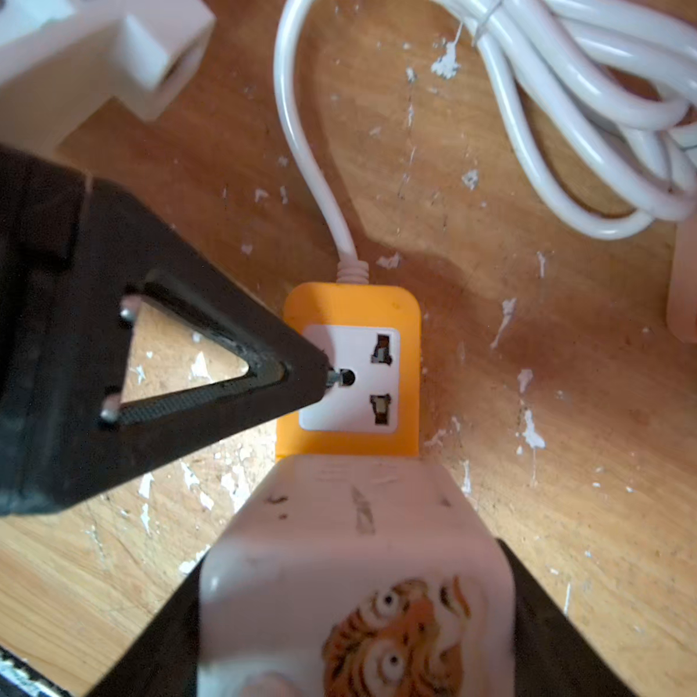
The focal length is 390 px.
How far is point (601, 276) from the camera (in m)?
0.156
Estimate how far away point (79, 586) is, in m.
0.204
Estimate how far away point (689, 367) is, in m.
0.154
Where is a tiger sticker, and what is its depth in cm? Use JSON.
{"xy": [405, 647], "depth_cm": 6.5}
